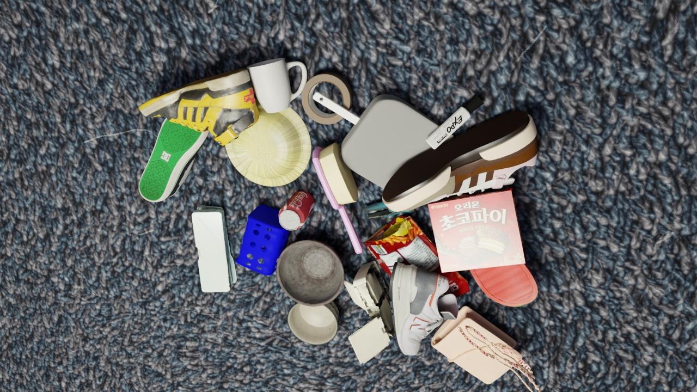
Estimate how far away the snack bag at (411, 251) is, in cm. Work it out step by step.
Edges: (393, 219), (460, 295)
True size parallel to the image plane ≈ 20.7 cm
Size in pixels = sqrt((460 - 393)^2 + (295 - 219)^2) = 101 px
Focal length ≈ 500 px
Depth = focal length * true size / size in pixels = 500 * 20.7 / 101 = 102.5 cm
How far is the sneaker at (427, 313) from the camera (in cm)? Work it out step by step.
Edges: (411, 264), (411, 356)
True size parallel to the image plane ≈ 18.4 cm
Size in pixels = 356 - 264 = 92 px
Depth = focal length * true size / size in pixels = 500 * 18.4 / 92 = 100.0 cm
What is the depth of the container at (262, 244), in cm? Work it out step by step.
Edges: (274, 208), (254, 271)
True size parallel to the image plane ≈ 14.0 cm
Size in pixels = sqrt((274 - 254)^2 + (271 - 208)^2) = 66 px
Depth = focal length * true size / size in pixels = 500 * 14.0 / 66 = 106.1 cm
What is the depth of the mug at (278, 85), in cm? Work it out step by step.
Edges: (249, 72), (307, 72)
True size parallel to the image plane ≈ 10.9 cm
Size in pixels = 307 - 249 = 58 px
Depth = focal length * true size / size in pixels = 500 * 10.9 / 58 = 94.0 cm
